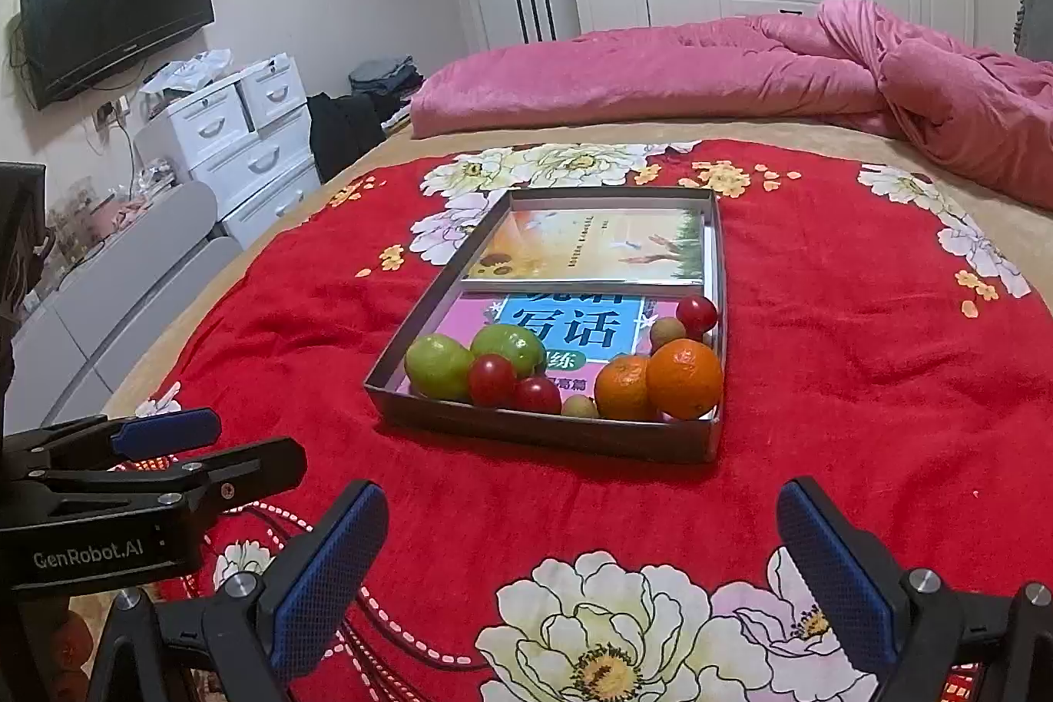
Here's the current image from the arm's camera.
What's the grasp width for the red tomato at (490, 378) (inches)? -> Approx. 1.1 inches
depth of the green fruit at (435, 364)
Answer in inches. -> Approx. 10.5 inches
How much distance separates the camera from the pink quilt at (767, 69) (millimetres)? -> Approx. 685 millimetres
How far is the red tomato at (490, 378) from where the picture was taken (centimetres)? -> Approx. 26.1 centimetres
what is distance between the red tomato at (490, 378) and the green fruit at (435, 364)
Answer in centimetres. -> Approx. 3.6 centimetres
